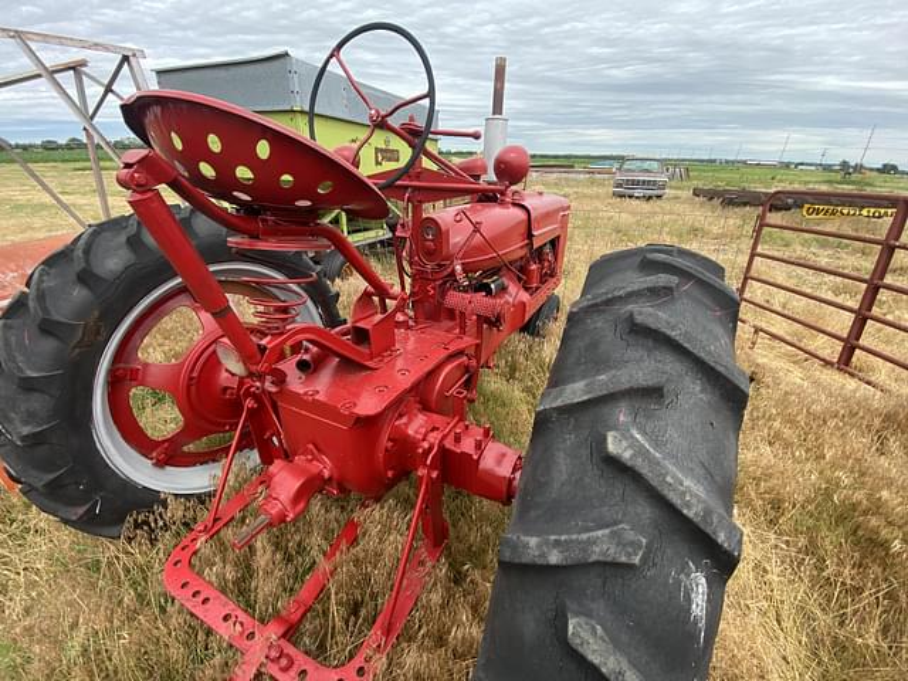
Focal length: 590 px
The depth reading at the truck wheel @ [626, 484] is 1125 mm.
